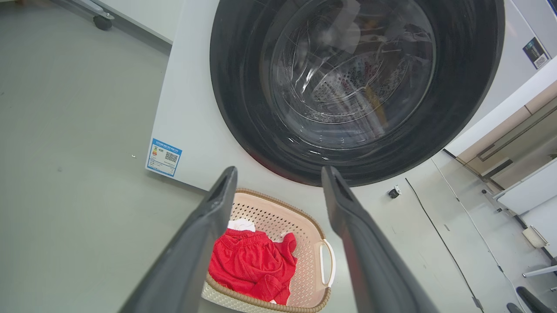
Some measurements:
Input: the depth at point x=106, y=112 (centimeters)? No need to be exact.
Output: 64 centimetres
Input: Depth to point x=87, y=288, please. Use centimeters. No need to be exact.
Output: 37 centimetres
Input: Depth estimate for point x=111, y=264, please. Use centimeters. No need to be exact.
Output: 41 centimetres
Input: Point x=445, y=242 vs point x=487, y=250: is the first one farther from the camera?
Output: no
